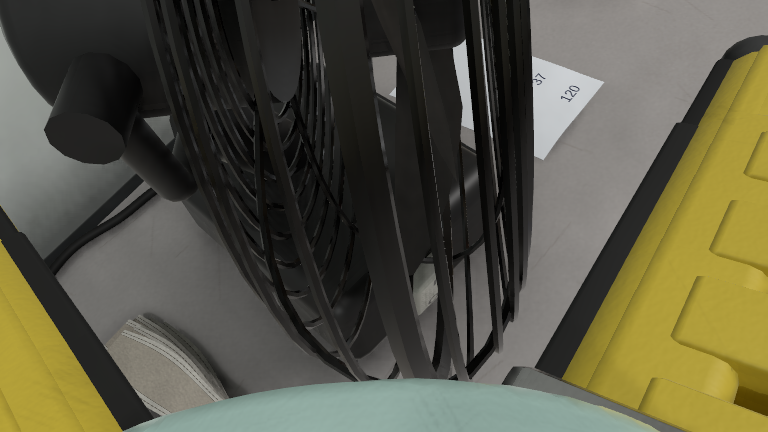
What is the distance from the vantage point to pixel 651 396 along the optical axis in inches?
2.40

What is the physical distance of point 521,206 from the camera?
0.406 feet

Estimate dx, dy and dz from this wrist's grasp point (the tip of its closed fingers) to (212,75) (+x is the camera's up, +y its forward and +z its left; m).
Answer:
(0.024, 0.029, 0.031)

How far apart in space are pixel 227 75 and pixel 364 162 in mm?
95

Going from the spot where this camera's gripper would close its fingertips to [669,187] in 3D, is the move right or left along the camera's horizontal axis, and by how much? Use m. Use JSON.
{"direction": "right", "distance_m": 0.039}

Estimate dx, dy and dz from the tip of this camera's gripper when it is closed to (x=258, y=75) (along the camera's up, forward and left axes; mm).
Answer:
(12, -30, 11)

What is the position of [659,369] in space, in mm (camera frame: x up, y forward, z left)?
(-14, 63, -25)

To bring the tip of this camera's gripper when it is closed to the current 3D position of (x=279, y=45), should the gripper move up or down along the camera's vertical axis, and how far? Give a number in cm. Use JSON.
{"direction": "up", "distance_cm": 4.1}

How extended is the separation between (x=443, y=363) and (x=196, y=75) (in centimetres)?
9.7

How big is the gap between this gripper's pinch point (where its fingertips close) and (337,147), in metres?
0.20

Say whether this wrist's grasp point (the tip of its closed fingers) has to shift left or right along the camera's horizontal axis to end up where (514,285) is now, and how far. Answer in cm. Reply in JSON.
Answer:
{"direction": "right", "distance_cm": 2.9}

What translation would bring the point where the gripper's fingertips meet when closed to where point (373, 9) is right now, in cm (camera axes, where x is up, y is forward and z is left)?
(4.4, 4.9, -0.2)

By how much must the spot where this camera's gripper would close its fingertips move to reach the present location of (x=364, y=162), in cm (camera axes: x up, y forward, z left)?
(0.1, -2.8, -0.2)

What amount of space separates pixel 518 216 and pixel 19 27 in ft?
0.41

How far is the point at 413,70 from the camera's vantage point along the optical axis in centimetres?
8.6

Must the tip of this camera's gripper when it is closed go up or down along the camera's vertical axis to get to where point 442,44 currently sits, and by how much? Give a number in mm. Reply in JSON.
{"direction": "up", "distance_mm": 38}

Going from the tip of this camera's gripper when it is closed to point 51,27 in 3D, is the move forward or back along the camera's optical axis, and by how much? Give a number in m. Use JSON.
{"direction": "forward", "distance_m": 0.048}

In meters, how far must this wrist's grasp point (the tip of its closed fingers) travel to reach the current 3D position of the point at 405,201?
0.09

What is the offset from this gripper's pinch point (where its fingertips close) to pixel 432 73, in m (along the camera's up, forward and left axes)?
(0.025, 0.032, -0.015)

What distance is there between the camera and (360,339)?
28.1 centimetres
